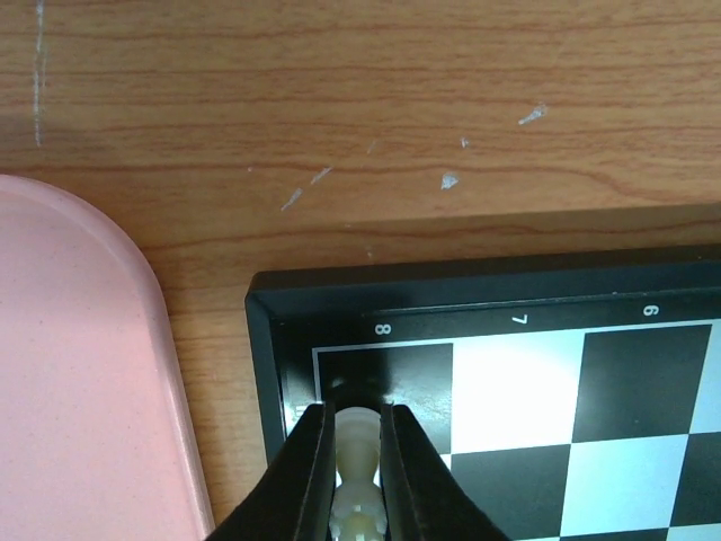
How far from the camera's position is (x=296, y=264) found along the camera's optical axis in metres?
0.112

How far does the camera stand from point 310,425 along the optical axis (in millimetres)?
79

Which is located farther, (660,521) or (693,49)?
(660,521)

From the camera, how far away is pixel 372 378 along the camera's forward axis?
10.4cm

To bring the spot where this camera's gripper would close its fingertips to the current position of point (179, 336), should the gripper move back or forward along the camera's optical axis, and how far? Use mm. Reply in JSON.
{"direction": "forward", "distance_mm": 21}

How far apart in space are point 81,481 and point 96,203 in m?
0.081

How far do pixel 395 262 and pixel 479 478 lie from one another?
0.201 ft

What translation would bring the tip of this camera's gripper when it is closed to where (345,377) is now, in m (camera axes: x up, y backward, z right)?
(0.010, -0.008, -0.003)

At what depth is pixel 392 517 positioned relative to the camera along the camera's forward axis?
79 mm

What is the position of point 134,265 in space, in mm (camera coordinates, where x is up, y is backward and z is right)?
(2, -98, -50)

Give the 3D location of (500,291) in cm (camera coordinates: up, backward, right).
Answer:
(-0.4, -10.0, 3.3)

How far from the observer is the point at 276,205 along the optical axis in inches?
4.21

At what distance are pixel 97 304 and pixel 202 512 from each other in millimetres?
64

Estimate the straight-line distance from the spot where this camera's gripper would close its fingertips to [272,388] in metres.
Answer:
0.023

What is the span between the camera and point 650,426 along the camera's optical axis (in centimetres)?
11.3

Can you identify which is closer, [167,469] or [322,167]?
[322,167]

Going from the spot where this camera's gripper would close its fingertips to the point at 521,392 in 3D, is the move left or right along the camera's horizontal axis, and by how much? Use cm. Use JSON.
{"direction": "right", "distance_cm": 4.0}

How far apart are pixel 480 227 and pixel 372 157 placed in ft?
0.106

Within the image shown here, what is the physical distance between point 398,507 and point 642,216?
96 millimetres

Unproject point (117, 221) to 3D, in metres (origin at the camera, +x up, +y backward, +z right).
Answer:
(0.012, -0.106, -0.058)

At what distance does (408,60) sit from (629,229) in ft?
0.233

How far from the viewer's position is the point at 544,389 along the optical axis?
0.354ft

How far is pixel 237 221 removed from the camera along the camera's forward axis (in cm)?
10.8

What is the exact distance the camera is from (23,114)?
98 mm

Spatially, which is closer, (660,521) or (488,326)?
(488,326)
